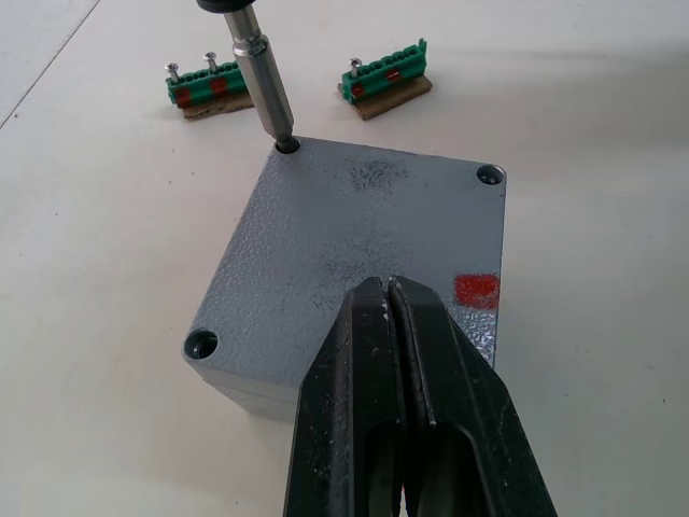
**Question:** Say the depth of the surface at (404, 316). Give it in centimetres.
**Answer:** About 7.9 centimetres.

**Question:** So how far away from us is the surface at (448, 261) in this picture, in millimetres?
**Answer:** I'd say 108 millimetres.

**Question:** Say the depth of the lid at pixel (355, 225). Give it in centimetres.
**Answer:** The camera is 11.4 centimetres from the lid at pixel (355, 225).

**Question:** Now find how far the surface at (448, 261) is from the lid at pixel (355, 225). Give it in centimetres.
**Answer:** 2.6 centimetres

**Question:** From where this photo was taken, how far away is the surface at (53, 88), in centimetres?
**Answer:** Around 23.3 centimetres.

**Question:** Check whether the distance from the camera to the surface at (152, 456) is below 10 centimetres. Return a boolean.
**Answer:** false

